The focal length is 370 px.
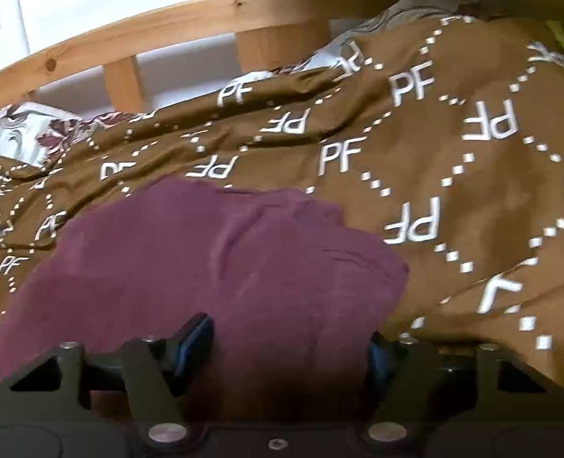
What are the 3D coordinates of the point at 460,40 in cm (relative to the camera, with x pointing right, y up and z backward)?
(11.9, 12.6, -20.8)

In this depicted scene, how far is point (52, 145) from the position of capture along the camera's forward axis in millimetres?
444

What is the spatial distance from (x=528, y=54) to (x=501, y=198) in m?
0.11

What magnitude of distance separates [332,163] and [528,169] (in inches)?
4.96

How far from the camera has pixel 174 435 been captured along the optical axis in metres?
0.06

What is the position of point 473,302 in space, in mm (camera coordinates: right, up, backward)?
(70, -27, -123)

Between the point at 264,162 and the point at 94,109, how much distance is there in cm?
37.4

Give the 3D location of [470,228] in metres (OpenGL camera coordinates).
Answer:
(0.088, 0.001, -0.161)

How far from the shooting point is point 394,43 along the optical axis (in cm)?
23.7

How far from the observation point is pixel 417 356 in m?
0.09

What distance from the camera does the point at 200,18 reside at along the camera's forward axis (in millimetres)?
416

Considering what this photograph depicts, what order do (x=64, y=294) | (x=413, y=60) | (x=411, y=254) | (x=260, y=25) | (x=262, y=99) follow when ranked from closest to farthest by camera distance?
(x=64, y=294), (x=411, y=254), (x=413, y=60), (x=262, y=99), (x=260, y=25)

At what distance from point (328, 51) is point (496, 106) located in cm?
23.2

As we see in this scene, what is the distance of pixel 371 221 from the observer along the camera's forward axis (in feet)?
0.68

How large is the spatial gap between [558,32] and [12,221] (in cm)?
51.4

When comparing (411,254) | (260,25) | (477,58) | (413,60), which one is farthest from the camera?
(260,25)

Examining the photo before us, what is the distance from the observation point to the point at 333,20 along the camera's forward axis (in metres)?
0.42

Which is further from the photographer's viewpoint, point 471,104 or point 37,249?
point 37,249

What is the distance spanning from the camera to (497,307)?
0.12 m

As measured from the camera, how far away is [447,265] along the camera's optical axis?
157 millimetres

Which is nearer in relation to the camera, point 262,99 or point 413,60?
point 413,60

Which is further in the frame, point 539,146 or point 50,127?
point 50,127

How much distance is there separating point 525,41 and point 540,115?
0.209 feet
